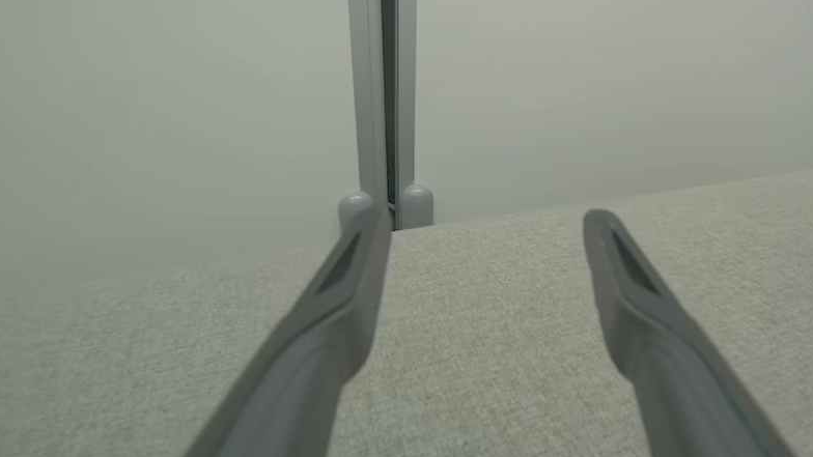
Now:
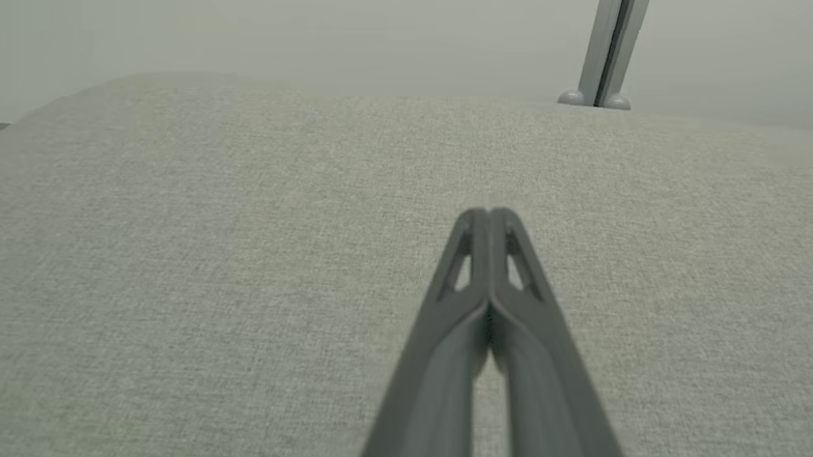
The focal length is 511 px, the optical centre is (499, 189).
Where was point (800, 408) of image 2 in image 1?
out of view
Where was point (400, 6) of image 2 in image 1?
[59, 135]
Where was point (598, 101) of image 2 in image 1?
[393, 196]
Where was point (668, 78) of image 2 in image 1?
[468, 149]
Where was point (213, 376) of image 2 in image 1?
out of view
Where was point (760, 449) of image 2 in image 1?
out of view
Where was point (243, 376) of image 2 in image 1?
out of view
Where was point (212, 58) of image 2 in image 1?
out of view
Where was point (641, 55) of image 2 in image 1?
[427, 130]
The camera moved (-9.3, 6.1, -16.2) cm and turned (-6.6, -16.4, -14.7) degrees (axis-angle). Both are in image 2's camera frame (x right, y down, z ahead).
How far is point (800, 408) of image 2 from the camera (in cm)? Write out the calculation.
In image 1: out of view, so can't triangulate
Estimated depth ≈ 21.9 cm
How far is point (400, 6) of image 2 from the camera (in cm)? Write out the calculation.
In image 1: (59, 135)
Lens distortion: too large to triangulate
Estimated depth ≈ 69.4 cm
